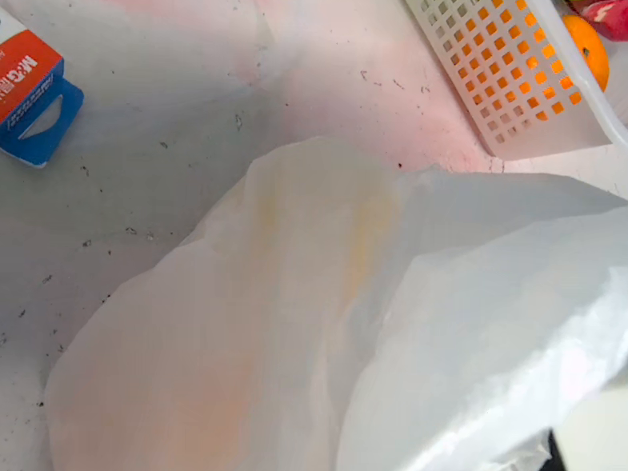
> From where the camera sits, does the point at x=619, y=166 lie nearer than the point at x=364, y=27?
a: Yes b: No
b
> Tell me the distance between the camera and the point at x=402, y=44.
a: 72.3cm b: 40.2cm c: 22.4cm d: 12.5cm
b
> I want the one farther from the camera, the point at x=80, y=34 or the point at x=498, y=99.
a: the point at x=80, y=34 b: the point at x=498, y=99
b
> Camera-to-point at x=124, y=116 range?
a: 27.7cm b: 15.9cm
a
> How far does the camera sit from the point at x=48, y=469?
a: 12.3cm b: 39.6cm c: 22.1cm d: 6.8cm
c
